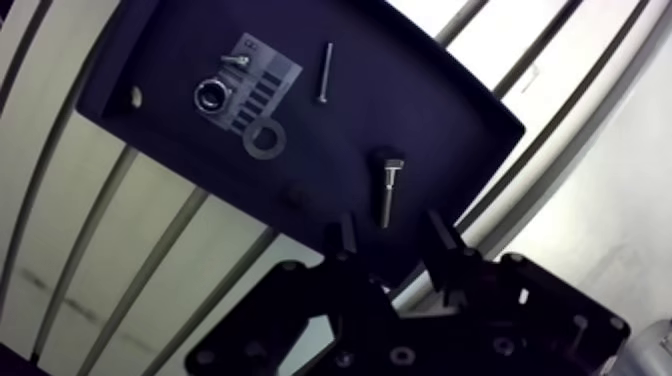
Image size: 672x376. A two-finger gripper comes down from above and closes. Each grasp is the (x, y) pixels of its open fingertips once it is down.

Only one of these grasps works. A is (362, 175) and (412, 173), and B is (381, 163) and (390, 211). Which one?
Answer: A

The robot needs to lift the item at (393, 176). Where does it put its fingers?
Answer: [[361, 199], [410, 177]]

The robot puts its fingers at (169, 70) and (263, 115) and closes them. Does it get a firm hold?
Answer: Yes

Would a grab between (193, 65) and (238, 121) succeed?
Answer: Yes

